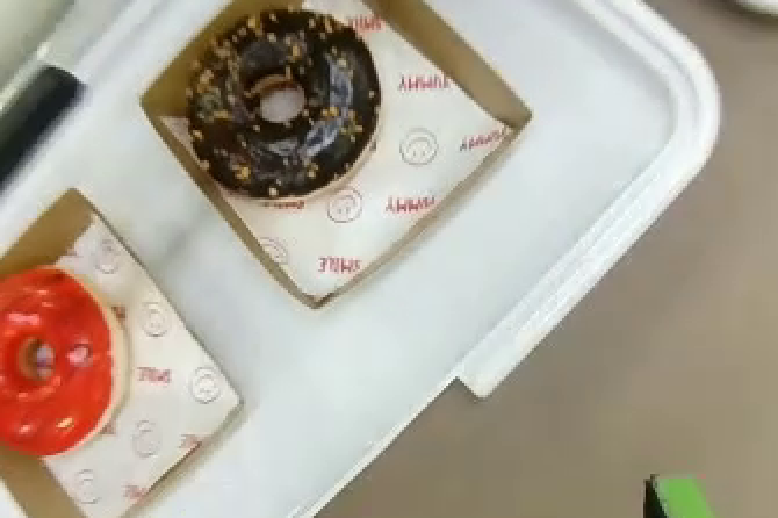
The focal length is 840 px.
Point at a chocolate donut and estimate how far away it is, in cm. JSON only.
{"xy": [270, 161], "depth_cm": 37.7}
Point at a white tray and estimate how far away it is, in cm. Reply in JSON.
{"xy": [337, 377], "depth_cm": 38.3}
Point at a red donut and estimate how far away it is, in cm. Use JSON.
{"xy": [42, 347], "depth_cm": 37.8}
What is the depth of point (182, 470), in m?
0.382
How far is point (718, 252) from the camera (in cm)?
38.8
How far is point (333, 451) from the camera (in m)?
0.384
